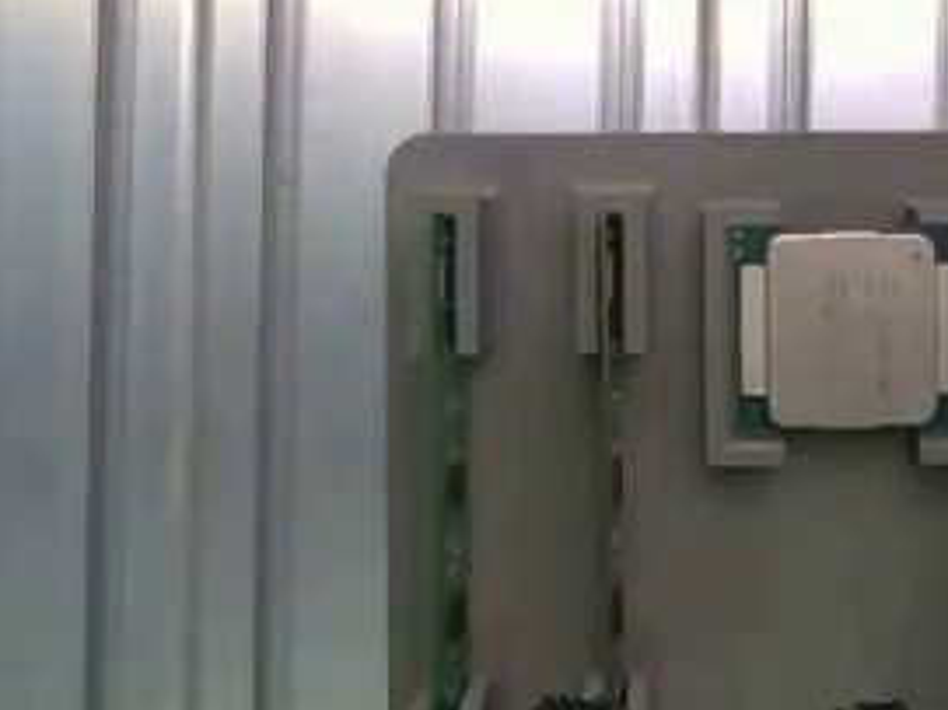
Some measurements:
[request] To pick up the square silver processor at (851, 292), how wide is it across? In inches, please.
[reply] I'd say 1.5 in.
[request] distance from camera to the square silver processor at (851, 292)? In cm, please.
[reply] 30.5 cm.
